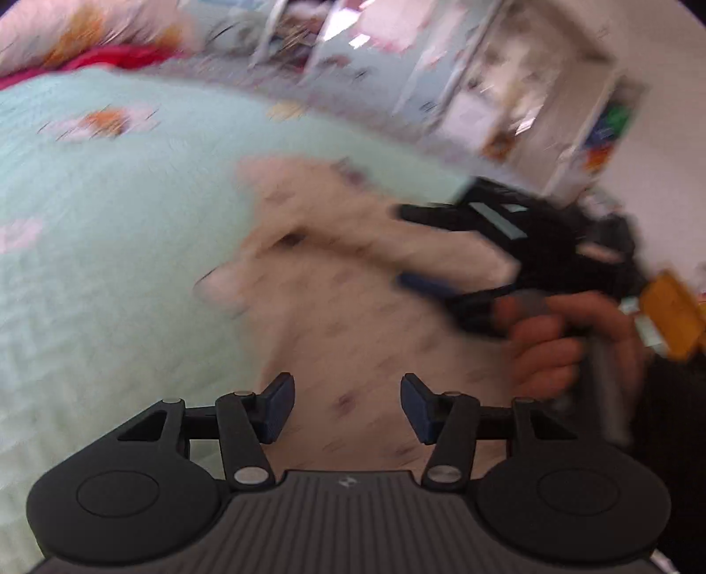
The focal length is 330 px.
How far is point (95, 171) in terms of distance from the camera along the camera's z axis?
0.755ft

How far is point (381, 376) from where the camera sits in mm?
194

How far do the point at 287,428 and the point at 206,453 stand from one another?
0.135ft

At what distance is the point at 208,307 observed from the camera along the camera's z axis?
0.608 ft

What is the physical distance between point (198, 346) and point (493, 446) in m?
0.186

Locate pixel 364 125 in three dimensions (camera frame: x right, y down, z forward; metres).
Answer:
(0.050, -0.478, 0.809)

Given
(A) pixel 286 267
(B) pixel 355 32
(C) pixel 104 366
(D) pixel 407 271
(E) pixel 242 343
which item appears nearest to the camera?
(C) pixel 104 366

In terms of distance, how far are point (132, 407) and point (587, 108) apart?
3.179m

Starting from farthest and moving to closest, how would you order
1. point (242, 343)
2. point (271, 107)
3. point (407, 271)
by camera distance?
point (271, 107)
point (407, 271)
point (242, 343)

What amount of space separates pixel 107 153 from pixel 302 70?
2136 millimetres

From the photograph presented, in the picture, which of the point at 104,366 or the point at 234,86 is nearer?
the point at 104,366

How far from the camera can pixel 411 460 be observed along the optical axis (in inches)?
6.22

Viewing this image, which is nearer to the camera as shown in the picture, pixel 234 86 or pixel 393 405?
pixel 393 405

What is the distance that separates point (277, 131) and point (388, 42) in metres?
1.904

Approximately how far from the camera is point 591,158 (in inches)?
81.02

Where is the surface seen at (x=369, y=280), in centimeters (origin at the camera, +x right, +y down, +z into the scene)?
(1.9, -1.6, 26.2)

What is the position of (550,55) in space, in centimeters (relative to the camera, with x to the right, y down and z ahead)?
(198.9, -239.4, 205.3)

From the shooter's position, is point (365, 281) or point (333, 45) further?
point (333, 45)

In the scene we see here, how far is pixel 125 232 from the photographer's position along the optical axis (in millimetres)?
198

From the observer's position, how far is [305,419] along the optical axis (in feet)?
0.508

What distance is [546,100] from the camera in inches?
94.62

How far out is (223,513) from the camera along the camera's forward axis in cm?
4.9

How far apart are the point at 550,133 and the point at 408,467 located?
128.20 inches
